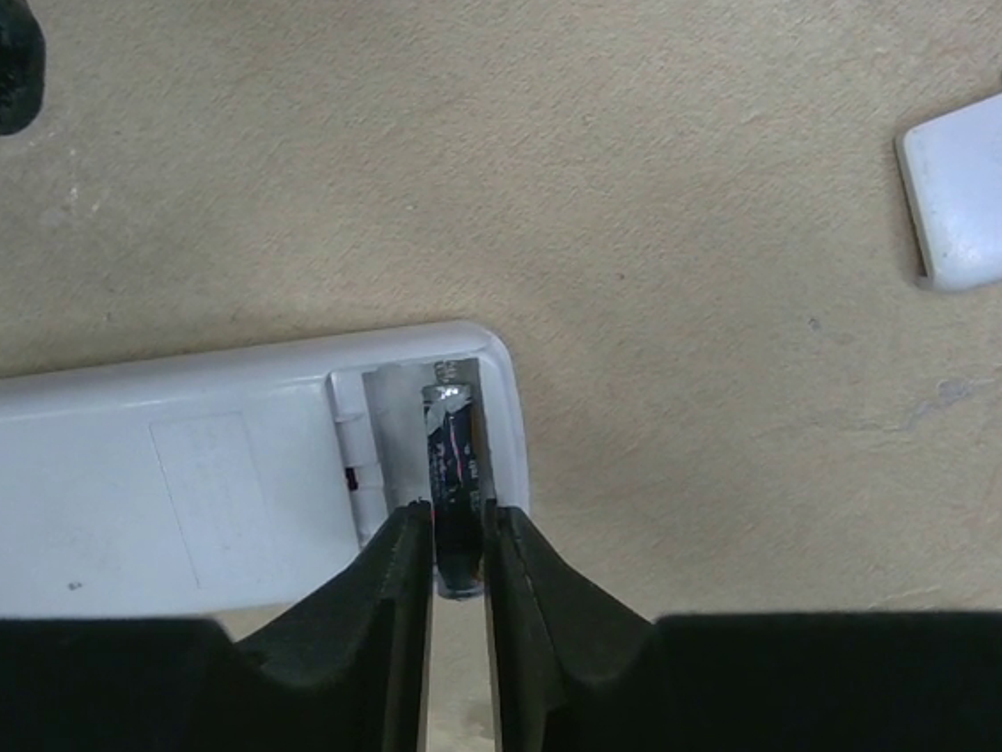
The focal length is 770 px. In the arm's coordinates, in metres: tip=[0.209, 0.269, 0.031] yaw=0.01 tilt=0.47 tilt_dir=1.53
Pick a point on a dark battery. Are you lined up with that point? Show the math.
Dark battery: pixel (447, 398)
Spot straight below the gripper: (460, 501)
Error right in the picture ≈ -0.002 m
Error up in the picture ≈ 0.020 m
Picture right, in the arm's axes = (cos(yaw), sin(yaw)) = (cos(0.01), sin(0.01)) = (1.000, 0.010)
Picture up, in the arm's axes = (-sin(yaw), cos(yaw)) = (-0.010, 1.000)
Move = error right * picture right + error up * picture up = -0.002 * (1.000, 0.010) + 0.020 * (-0.010, 1.000) = (-0.002, 0.020) m
Target = tip + move = (0.209, 0.269) + (-0.002, 0.020) = (0.207, 0.289) m
Distance to move = sqrt((-0.002)^2 + 0.020^2) = 0.02010 m
Lined up (within 0.02 m)? 0.02010 >= 0.02, so no
